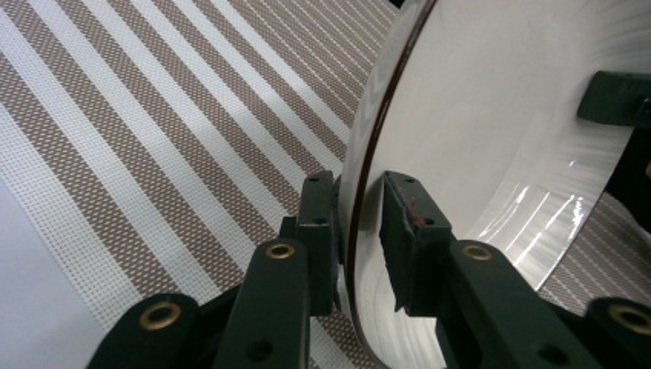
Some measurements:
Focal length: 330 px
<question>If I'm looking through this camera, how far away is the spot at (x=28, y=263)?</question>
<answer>I'd estimate 11.6 centimetres.</answer>
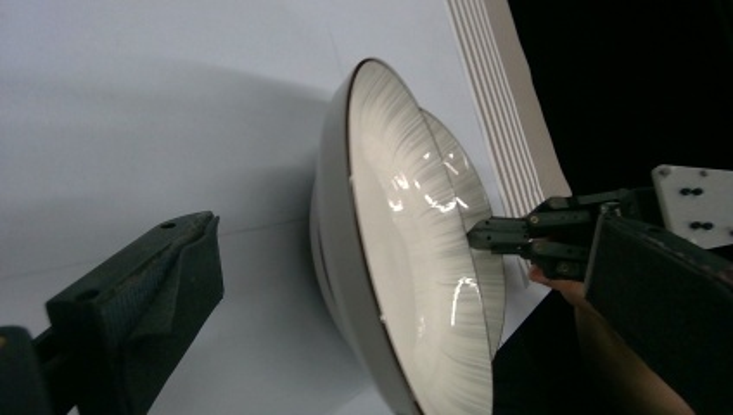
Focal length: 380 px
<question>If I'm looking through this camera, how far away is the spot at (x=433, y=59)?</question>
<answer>I'd estimate 38.9 centimetres.</answer>
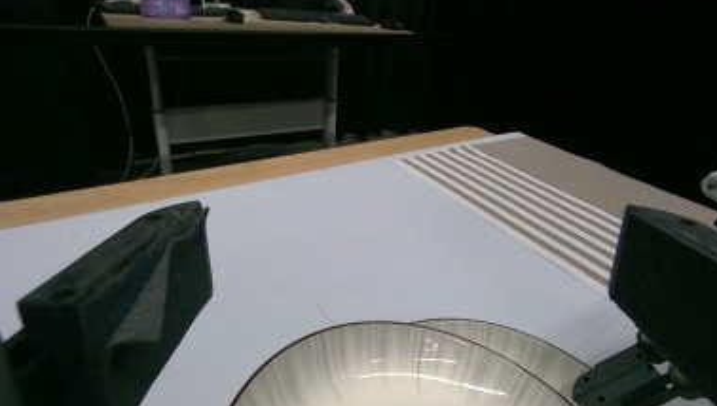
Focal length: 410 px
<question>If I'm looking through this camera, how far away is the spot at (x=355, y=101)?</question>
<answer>I'd estimate 198.7 centimetres.</answer>
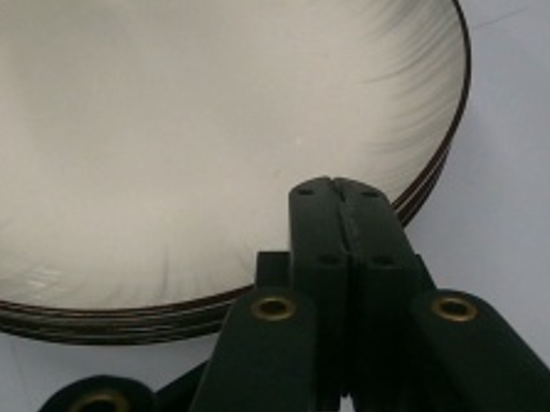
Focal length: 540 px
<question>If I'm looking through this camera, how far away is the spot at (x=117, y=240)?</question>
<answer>I'd estimate 16.2 centimetres.</answer>
